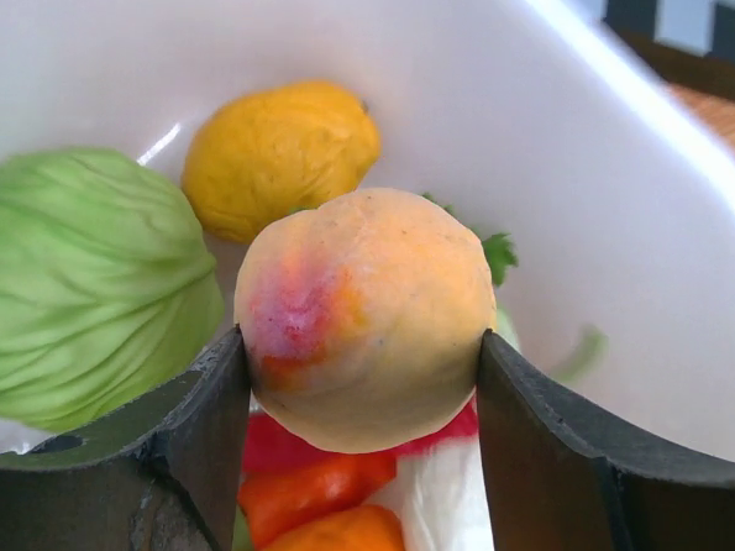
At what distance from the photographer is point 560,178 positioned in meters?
0.204

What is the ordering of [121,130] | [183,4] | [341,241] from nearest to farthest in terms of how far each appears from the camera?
[341,241]
[183,4]
[121,130]

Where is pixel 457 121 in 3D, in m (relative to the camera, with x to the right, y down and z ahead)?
(0.037, -0.062, 0.216)

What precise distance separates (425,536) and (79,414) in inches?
5.02

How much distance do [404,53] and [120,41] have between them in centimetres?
10.0

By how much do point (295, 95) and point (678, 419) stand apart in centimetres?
19.2

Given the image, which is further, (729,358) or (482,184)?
(482,184)

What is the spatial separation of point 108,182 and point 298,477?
139 mm

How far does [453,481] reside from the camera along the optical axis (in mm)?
195

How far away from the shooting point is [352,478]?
22.8 centimetres

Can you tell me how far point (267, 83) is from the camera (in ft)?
0.768

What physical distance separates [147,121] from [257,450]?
14.4 centimetres

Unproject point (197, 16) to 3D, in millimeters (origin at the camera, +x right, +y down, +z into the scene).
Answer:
(-61, -93, 191)

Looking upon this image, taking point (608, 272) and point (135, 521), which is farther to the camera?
point (608, 272)

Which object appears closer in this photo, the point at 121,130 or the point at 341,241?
the point at 341,241

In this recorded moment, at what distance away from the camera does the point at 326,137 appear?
8.70 inches

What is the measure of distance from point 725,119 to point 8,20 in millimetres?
395

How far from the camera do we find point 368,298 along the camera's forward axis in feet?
0.394

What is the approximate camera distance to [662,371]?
7.80 inches

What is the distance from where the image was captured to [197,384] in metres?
0.101

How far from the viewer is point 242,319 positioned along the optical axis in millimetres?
132

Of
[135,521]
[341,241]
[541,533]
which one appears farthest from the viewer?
[341,241]

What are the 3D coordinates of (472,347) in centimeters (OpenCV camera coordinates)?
(2.6, 1.8, 13.2)
